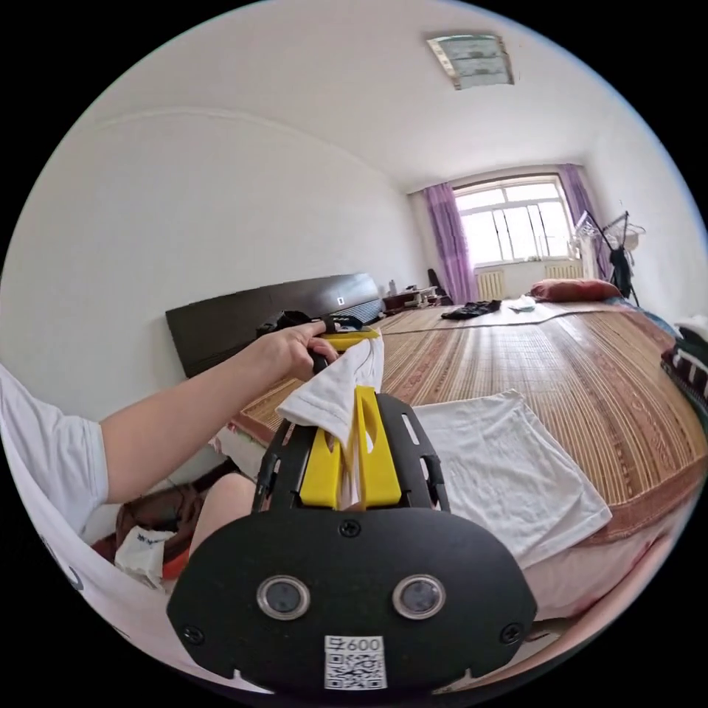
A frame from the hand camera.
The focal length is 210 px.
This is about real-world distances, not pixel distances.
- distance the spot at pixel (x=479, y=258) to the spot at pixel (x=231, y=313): 14.8 ft.
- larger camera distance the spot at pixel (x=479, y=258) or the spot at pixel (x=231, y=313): The spot at pixel (x=479, y=258).
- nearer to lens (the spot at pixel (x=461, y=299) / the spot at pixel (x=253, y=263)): The spot at pixel (x=253, y=263).
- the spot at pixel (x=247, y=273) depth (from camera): 4.9 ft.
